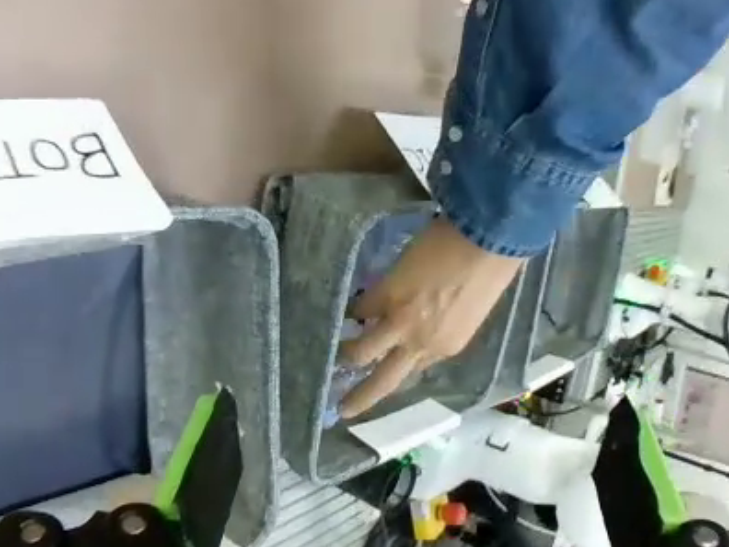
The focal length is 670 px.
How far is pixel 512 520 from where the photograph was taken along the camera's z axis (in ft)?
6.795

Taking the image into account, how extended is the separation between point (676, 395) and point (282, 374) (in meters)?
2.522

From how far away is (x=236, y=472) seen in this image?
13.8cm

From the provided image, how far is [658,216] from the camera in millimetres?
2168

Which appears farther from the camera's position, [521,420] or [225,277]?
[521,420]

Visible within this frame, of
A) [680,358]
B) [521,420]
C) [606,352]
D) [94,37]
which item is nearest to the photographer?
[94,37]

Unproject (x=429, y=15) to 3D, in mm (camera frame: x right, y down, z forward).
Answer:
(61, -239, 587)

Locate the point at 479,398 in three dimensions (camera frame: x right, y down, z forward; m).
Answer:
(0.120, 0.131, 0.685)

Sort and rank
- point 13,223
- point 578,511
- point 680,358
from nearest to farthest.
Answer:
1. point 13,223
2. point 578,511
3. point 680,358

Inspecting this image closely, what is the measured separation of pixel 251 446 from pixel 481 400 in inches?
13.10

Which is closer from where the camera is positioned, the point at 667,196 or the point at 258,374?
the point at 258,374

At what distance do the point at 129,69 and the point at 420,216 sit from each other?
327 millimetres

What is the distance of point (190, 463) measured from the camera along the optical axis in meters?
0.118

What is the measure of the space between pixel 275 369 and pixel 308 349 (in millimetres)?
65

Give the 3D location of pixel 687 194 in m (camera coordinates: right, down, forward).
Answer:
(1.324, -0.319, 2.508)

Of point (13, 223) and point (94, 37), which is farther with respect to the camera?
point (94, 37)

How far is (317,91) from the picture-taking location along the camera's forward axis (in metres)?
0.503

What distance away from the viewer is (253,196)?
1.578ft

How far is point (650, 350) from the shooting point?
2.562 m

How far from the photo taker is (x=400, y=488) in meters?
0.951

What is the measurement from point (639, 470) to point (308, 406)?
0.367m

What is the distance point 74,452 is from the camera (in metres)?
0.405

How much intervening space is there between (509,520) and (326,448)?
69.44 inches
